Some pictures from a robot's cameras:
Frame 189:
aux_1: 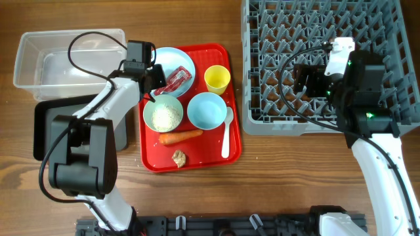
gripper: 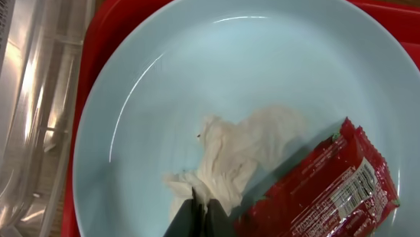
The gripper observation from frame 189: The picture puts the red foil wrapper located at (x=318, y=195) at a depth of 12.4 cm.
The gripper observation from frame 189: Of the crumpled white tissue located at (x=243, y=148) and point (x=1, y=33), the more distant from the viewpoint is the crumpled white tissue located at (x=243, y=148).
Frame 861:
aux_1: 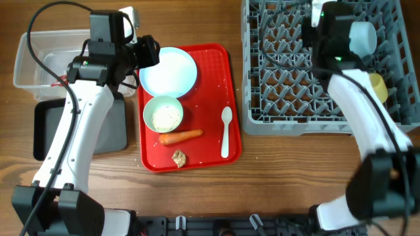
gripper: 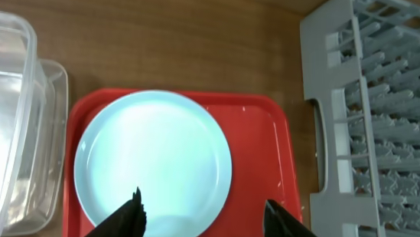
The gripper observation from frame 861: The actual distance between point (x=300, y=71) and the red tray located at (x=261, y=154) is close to 17.5 cm.
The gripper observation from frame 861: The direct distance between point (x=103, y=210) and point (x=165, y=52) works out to 22.1 cm.
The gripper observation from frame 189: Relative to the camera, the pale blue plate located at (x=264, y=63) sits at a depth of 14.1 cm.
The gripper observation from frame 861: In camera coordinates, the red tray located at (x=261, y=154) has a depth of 36.6 cm.
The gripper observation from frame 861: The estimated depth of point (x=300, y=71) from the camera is 43.9 cm.
